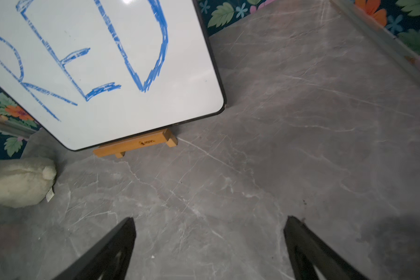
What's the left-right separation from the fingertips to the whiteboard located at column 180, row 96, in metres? 0.044 to the left
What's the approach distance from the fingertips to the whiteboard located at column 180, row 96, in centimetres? 20.0
